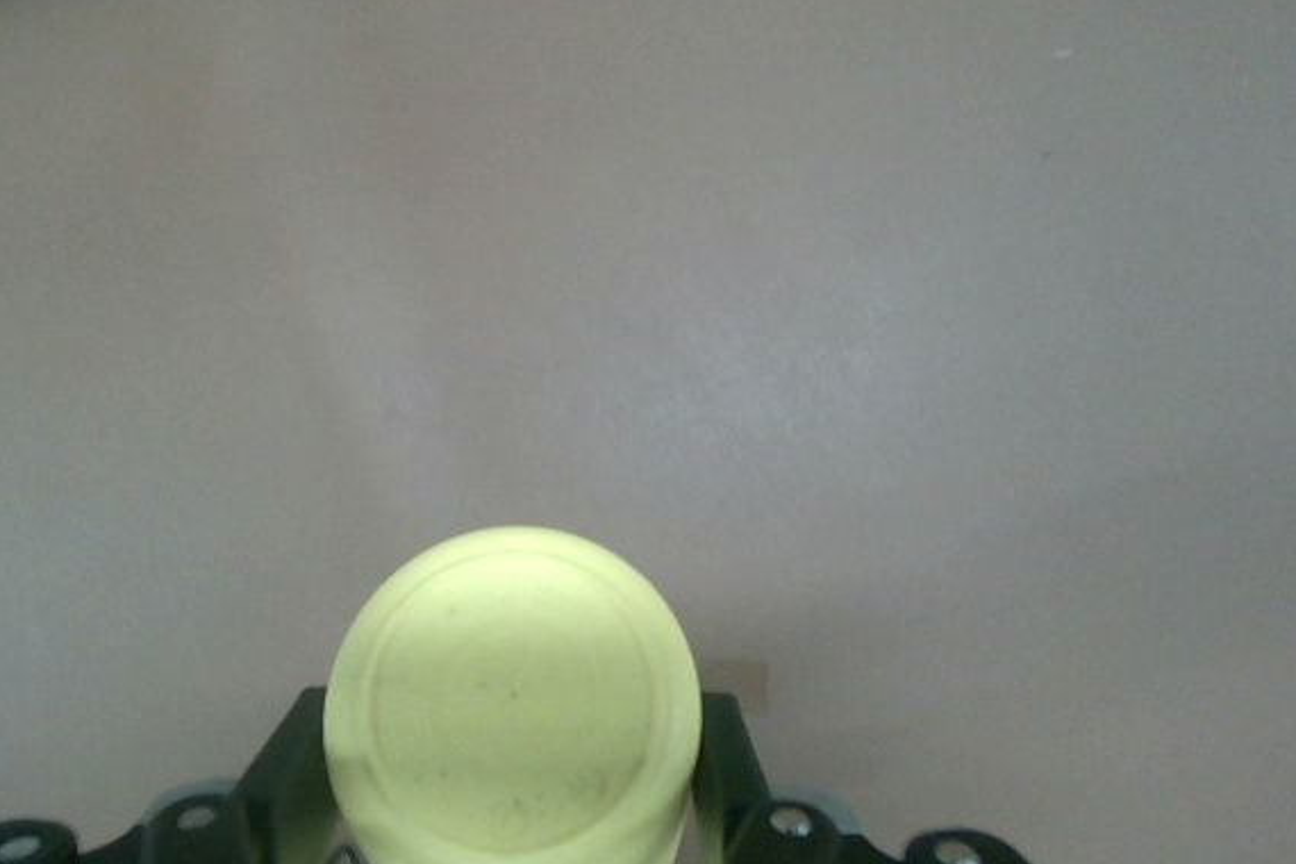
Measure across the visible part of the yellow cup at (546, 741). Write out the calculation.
Actual span ≈ 5.2 cm
Edge pixels: (326, 741), (696, 741)
Span in the image = 696 − 326 = 370 px
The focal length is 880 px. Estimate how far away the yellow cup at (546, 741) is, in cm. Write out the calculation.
Distance from the camera = focal length × actual span / span in the image = 880 × 5.2 / 370 = 12.4 cm
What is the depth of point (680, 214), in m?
0.414
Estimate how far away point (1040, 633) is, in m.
0.379
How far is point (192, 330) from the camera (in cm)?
43.5
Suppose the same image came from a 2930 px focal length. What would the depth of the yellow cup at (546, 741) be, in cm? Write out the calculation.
Distance from the camera = focal length × actual span / span in the image = 2930 × 5.2 / 370 = 41.2 cm
